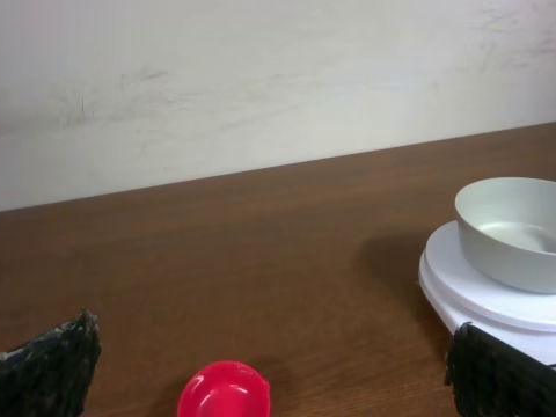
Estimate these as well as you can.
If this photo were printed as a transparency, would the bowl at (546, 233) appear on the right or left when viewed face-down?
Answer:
left
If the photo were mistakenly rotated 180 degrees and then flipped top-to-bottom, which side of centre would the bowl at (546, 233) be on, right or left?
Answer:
left
